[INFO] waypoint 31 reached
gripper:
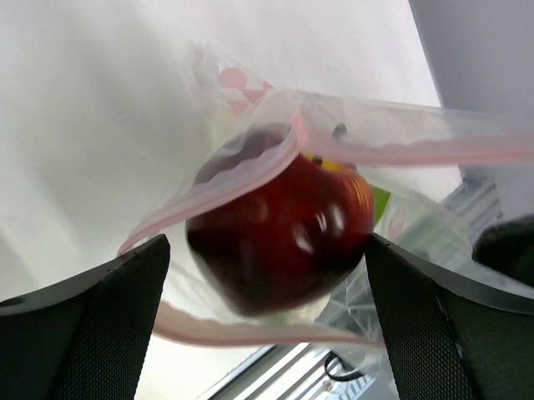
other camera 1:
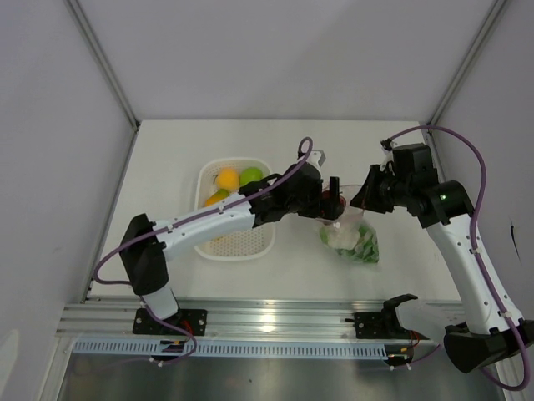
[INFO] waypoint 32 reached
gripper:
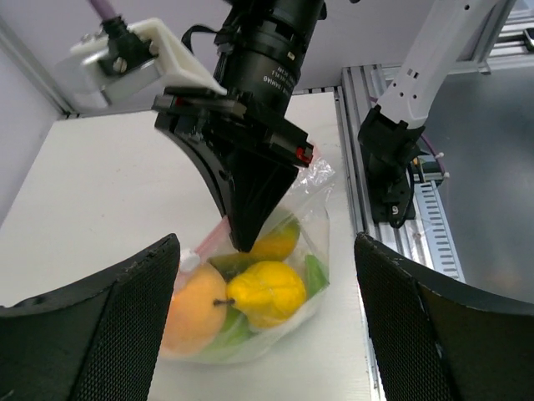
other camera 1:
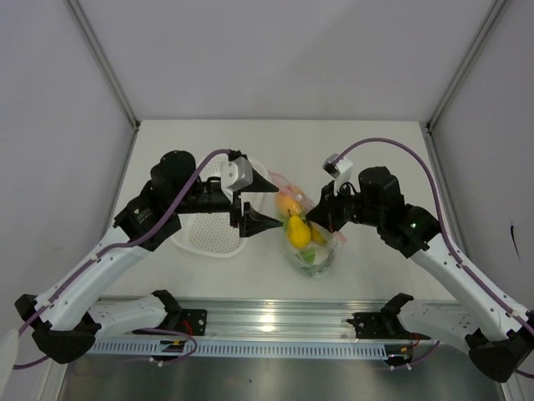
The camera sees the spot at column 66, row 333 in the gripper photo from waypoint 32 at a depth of 2.6 in.
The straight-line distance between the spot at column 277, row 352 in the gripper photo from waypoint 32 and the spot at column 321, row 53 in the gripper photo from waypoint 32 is 24.5 in.
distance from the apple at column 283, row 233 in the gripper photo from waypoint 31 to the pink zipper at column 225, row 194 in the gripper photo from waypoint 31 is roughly 1.1 in
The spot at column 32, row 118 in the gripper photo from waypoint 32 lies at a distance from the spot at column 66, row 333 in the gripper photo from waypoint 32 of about 35.6 in.
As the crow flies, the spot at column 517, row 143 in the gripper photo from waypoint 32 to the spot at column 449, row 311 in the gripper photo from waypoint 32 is 27.0 in.
